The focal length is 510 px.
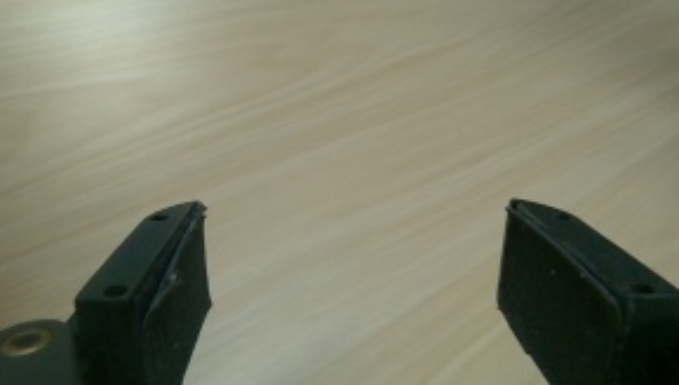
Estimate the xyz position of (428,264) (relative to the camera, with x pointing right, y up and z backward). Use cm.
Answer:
(3.6, -3.0, -21.2)

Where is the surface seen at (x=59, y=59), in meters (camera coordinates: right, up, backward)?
(-0.127, 0.061, -0.225)

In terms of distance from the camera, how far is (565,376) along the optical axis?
8.3cm

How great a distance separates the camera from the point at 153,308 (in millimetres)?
69

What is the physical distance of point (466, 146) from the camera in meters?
0.266

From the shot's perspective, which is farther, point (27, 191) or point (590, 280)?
point (27, 191)

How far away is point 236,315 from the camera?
0.174m

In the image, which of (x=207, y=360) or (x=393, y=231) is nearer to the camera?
(x=207, y=360)

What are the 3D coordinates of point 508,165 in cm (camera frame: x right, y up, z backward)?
(8.6, 1.4, -26.6)

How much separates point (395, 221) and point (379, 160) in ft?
0.114

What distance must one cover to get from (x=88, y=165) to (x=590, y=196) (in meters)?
0.239

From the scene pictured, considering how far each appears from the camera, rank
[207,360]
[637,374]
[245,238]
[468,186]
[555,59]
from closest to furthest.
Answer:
1. [637,374]
2. [207,360]
3. [245,238]
4. [468,186]
5. [555,59]

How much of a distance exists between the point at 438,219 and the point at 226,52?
135mm

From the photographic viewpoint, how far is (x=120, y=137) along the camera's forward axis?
0.681 feet

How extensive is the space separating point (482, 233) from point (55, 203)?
17.6 centimetres

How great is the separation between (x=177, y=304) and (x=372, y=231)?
0.141m

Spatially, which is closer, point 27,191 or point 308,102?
point 27,191

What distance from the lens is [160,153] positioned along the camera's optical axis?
0.208m

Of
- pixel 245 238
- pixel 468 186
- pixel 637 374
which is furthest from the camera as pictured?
pixel 468 186

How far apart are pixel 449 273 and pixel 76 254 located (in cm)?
14.3

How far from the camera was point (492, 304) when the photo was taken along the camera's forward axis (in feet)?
0.686

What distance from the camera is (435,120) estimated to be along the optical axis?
27.2cm

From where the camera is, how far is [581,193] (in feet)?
0.880
